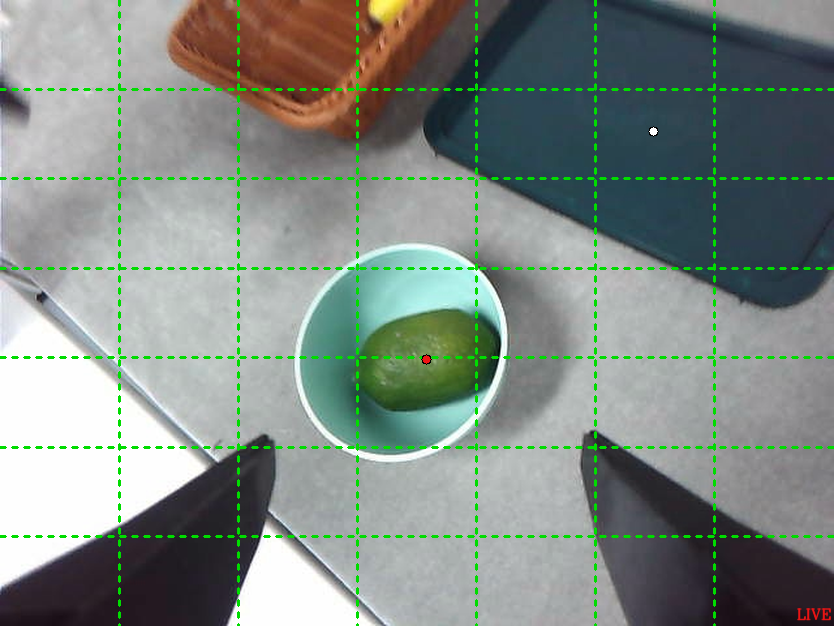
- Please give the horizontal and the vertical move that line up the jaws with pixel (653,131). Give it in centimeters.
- Right 14 cm and up 4 cm
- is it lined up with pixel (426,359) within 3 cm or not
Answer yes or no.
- No
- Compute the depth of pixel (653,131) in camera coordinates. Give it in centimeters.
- 36 cm
